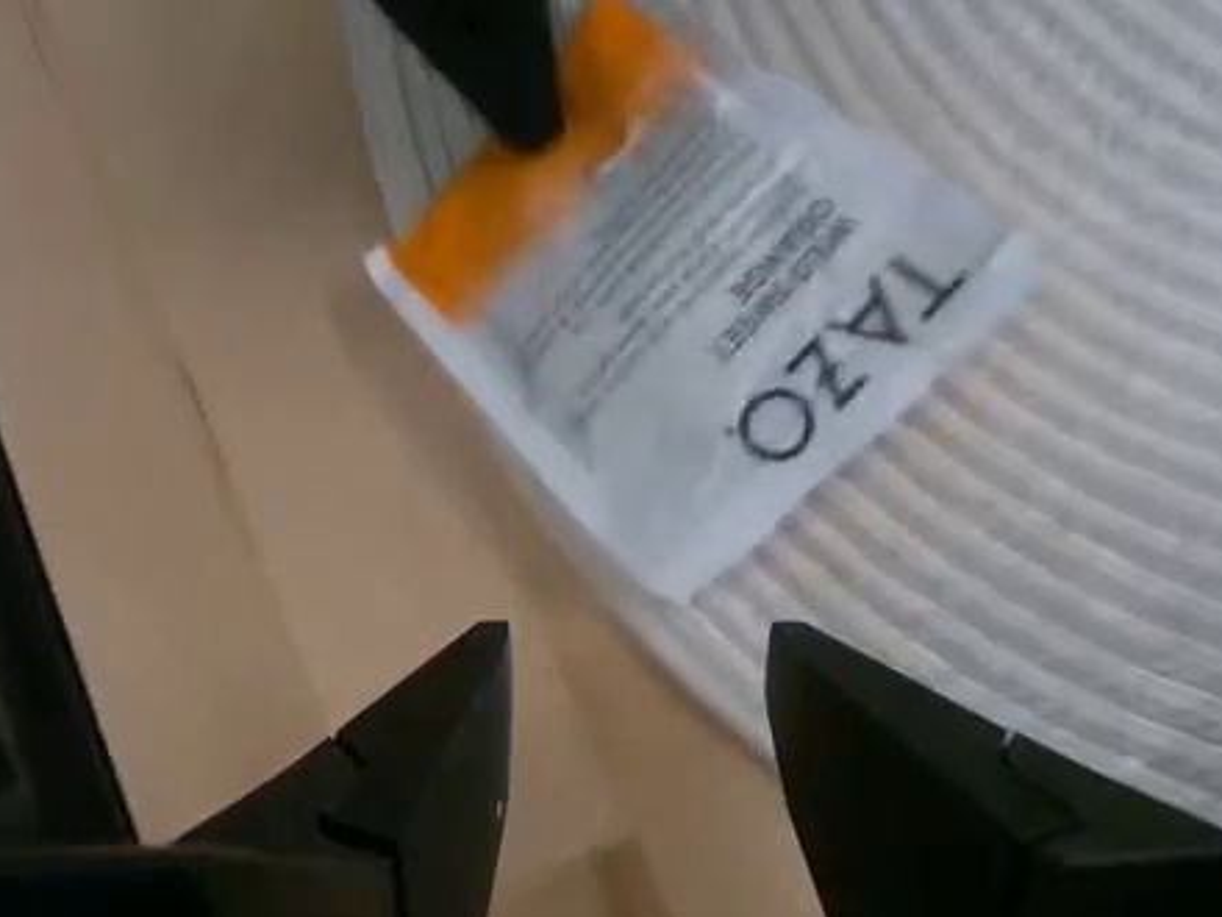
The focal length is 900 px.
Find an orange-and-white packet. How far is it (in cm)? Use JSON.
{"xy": [698, 287], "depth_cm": 13.5}
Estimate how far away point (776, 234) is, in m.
0.13
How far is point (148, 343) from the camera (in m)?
0.17
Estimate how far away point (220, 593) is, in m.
0.17
